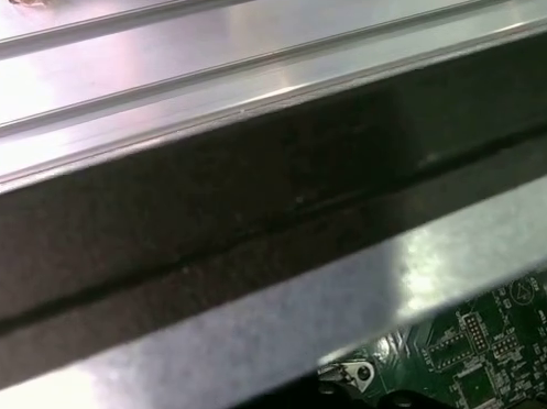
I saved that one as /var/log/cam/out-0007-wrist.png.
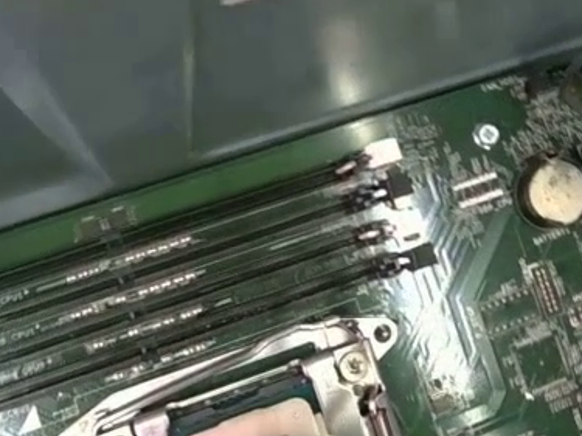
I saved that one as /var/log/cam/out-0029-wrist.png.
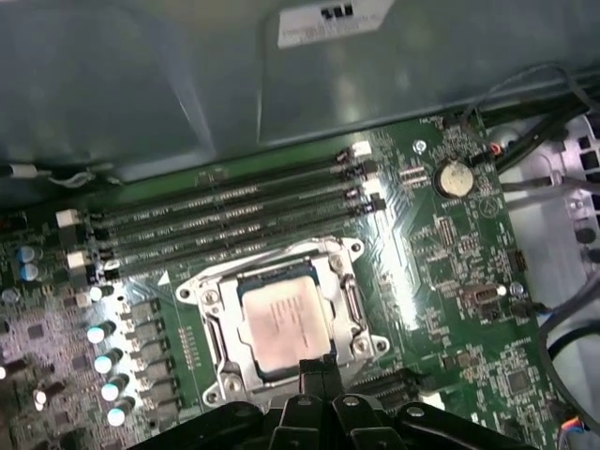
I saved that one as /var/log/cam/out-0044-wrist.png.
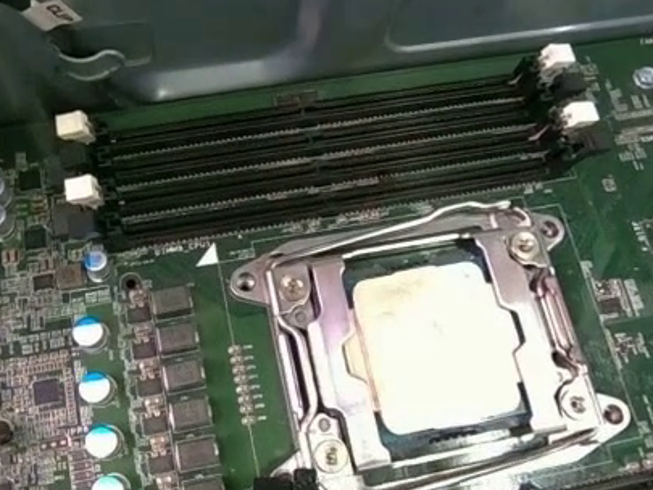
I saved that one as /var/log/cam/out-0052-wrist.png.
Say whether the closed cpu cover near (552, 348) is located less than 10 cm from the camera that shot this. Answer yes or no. No.
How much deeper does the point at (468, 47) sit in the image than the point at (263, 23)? 3 cm.
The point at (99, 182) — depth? 17 cm.
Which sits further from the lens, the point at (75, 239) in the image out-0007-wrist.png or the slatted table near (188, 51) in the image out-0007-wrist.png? The slatted table near (188, 51) in the image out-0007-wrist.png.
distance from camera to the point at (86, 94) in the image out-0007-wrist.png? 20 cm.
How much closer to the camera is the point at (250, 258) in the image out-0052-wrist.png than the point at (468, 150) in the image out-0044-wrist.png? 3 cm.
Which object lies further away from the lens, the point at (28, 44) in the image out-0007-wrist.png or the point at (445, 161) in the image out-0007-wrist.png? The point at (28, 44) in the image out-0007-wrist.png.
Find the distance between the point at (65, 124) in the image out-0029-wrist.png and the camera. 11 cm.
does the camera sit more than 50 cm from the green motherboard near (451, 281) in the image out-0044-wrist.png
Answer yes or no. No.
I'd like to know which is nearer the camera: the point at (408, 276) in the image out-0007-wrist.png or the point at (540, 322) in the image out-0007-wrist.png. The point at (408, 276) in the image out-0007-wrist.png.
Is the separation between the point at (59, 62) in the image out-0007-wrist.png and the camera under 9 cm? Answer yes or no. No.
